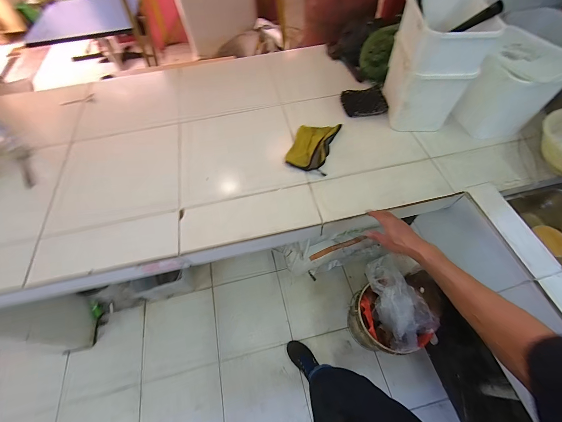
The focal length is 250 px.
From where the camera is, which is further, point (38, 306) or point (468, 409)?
point (38, 306)

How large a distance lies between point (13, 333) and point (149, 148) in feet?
4.619

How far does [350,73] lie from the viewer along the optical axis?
1041 millimetres

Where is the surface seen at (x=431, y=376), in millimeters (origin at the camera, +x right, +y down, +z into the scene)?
(734, 805, 1212)

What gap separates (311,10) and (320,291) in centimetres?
149.0

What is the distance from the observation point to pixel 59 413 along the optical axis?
120.6 centimetres

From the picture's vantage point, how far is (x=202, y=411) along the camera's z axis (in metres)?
1.205

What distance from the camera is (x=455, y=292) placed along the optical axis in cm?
42.8

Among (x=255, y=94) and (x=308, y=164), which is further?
(x=255, y=94)

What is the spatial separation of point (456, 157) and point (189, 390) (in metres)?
1.545

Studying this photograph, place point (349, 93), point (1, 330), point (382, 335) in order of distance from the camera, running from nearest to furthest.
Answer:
point (349, 93) < point (382, 335) < point (1, 330)

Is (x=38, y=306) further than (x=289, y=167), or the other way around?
(x=38, y=306)

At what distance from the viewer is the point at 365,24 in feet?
3.284

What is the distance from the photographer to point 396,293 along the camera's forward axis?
3.091 ft

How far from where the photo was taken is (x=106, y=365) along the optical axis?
4.387 ft

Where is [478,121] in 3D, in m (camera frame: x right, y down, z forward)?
(0.654, -0.297, 0.823)

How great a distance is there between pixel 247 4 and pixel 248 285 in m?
2.345

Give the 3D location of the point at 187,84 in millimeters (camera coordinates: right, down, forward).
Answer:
(-412, -554, 1096)

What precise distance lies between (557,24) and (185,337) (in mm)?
2019

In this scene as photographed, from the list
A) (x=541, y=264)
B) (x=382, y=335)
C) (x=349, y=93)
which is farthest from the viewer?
(x=382, y=335)

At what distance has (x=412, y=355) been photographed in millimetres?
1271

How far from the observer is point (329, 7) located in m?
1.164

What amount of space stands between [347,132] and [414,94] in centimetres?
22.1
